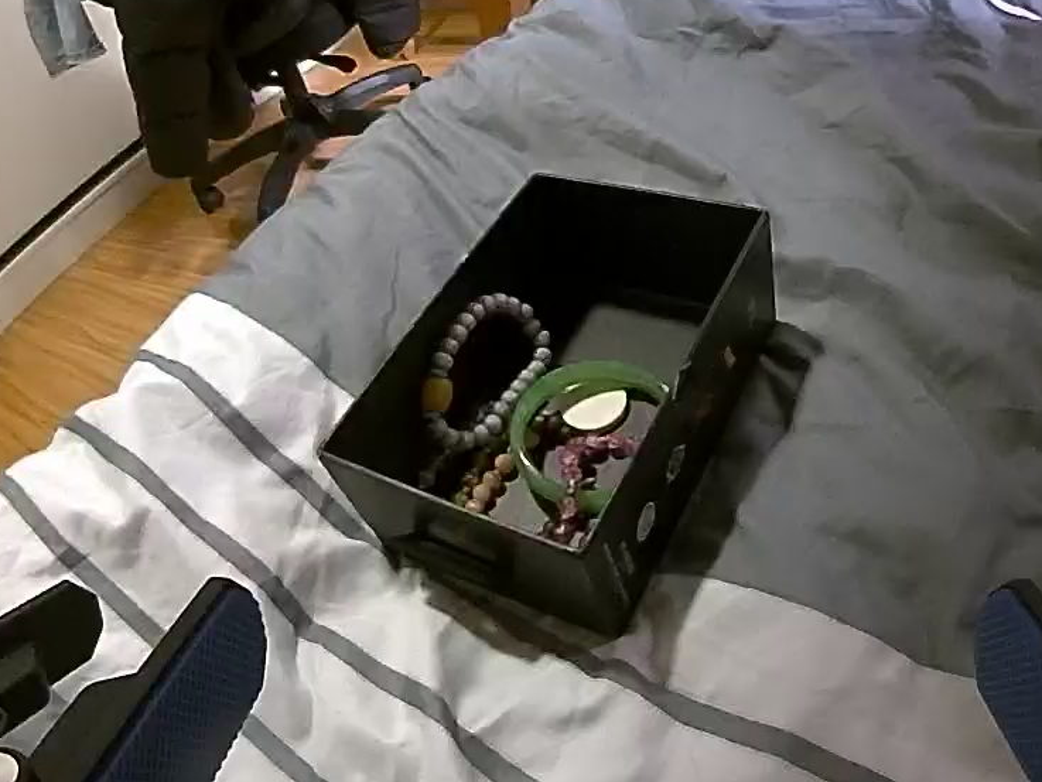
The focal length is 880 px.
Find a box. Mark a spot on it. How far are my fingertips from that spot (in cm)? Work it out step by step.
Where the fingertips would meet: at (631, 591), depth ~ 12.9 cm
Box: at (659, 283), depth ~ 42.0 cm
Ahead = object depth - fingertip depth = 42.0 - 12.9 = 29.1 cm
Right of the fingertips ~ 1.6 cm
Down from the fingertips ~ -6.9 cm
Total distance = sqrt(ahead**2 + right**2 + down**2) = sqrt(29.1**2 + 1.6**2 + (-6.9)**2) = 29.9 cm
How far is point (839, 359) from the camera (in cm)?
38.0
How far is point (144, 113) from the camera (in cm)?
133.7
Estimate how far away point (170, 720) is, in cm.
8.3
